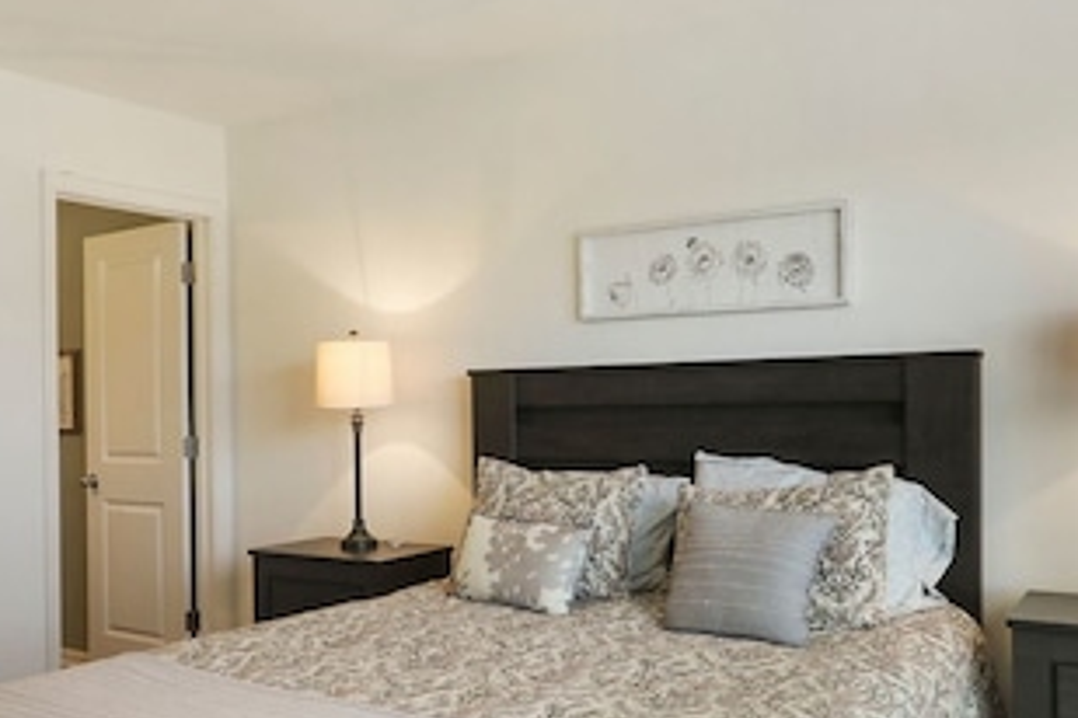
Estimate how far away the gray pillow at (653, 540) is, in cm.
306.6
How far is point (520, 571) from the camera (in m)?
2.94
